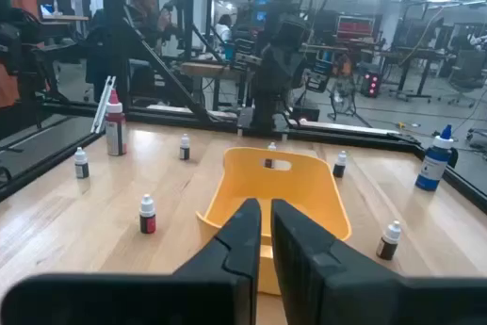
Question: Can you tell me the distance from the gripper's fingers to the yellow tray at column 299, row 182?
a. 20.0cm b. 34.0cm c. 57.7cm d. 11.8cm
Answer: b.

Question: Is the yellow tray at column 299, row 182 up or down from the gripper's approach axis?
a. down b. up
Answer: a.

